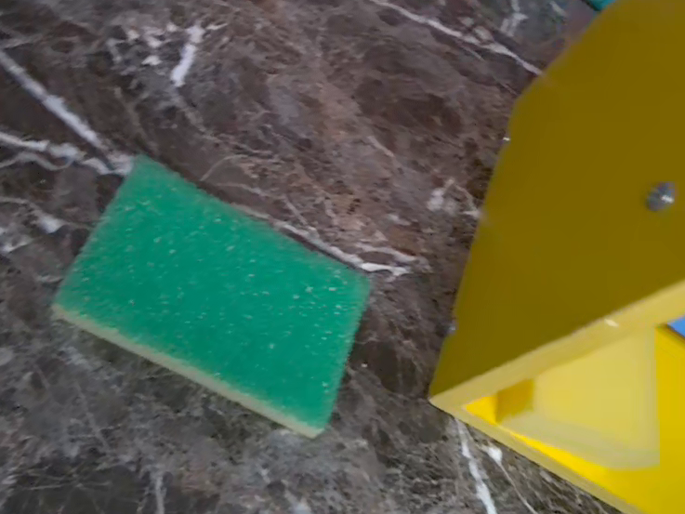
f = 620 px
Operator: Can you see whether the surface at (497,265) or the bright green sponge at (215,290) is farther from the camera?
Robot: The surface at (497,265).
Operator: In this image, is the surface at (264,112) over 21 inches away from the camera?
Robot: No.
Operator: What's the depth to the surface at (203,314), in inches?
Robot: About 10.0 inches.
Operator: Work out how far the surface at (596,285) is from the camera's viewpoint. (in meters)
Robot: About 0.210 meters.
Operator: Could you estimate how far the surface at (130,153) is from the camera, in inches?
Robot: About 11.4 inches.
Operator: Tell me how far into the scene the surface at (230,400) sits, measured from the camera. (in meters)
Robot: About 0.266 meters.
